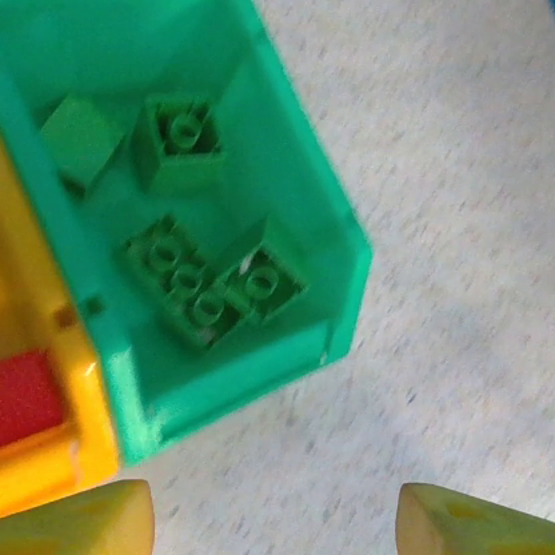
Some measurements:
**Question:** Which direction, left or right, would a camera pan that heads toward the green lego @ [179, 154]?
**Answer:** left

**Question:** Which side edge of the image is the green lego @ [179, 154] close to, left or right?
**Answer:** left

